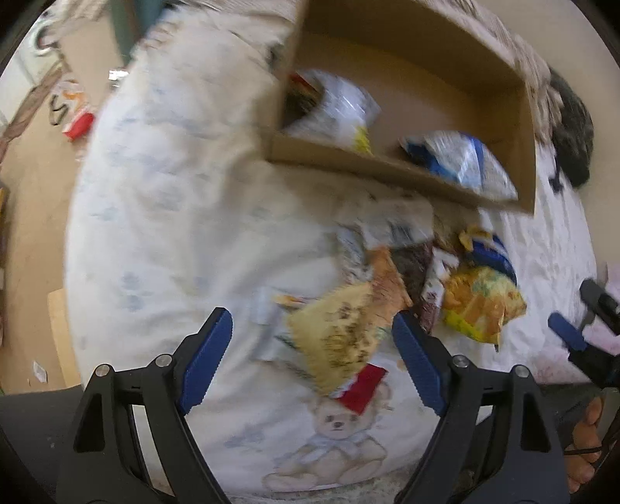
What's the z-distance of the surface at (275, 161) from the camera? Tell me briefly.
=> 20.3 centimetres or so.
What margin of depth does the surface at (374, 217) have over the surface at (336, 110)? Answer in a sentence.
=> The surface at (374, 217) is farther by 4.3 centimetres.
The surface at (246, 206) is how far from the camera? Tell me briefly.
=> 19.0 centimetres from the camera.
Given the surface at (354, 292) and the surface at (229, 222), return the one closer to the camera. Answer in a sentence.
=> The surface at (354, 292) is closer.
